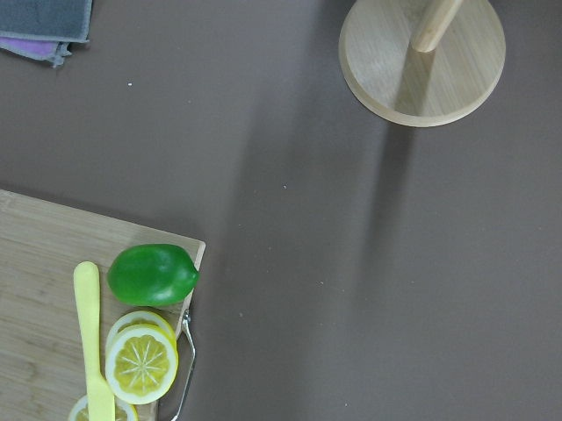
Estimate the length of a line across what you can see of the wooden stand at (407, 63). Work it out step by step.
Real size: about 14.4 cm
Opposite edges: (341, 63), (503, 63)
Apparent size = 503 - 341 = 162 px
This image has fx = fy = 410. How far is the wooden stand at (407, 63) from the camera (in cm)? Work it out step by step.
Depth = focal length * real size / apparent size = 410 * 14.4 / 162 = 36.4 cm
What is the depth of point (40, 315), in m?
0.351
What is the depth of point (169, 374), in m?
0.319
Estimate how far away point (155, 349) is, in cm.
32.3
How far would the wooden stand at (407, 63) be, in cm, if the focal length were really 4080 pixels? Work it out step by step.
Depth = focal length * real size / apparent size = 4080 * 14.4 / 162 = 362.7 cm
